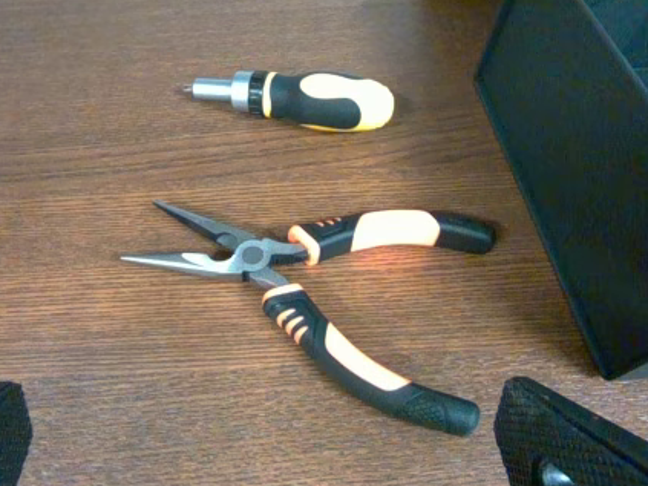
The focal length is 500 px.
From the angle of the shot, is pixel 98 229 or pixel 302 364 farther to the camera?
pixel 98 229

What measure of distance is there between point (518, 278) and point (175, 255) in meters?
0.155

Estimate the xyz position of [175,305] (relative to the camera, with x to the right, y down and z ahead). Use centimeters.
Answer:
(-6.6, 2.8, 21.5)

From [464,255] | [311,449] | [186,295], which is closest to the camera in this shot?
[311,449]

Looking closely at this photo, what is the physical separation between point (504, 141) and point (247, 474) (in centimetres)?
20.8

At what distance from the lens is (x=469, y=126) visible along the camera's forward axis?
0.284 meters

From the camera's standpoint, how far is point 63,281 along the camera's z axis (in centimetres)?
21.7

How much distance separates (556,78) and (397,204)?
8.8 centimetres

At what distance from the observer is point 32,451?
18.0 centimetres

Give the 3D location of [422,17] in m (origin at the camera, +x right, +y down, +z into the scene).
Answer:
(0.065, -0.150, 0.336)

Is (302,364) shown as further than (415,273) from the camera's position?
No

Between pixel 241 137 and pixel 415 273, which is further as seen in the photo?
pixel 241 137

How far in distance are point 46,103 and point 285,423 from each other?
230 mm

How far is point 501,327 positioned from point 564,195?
65mm

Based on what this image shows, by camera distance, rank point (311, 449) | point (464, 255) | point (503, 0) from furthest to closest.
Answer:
1. point (503, 0)
2. point (464, 255)
3. point (311, 449)

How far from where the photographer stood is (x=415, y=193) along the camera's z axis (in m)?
0.257

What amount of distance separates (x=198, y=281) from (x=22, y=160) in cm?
12.8

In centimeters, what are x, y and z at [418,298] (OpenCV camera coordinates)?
(4.1, 2.4, 22.6)

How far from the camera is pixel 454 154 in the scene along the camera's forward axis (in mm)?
272

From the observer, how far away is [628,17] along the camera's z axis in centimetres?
27.9

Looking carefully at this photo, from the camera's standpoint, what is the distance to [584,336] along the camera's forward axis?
22.1cm

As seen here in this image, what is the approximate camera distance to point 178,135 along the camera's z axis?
0.268m

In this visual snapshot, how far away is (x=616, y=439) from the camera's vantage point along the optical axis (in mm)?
73
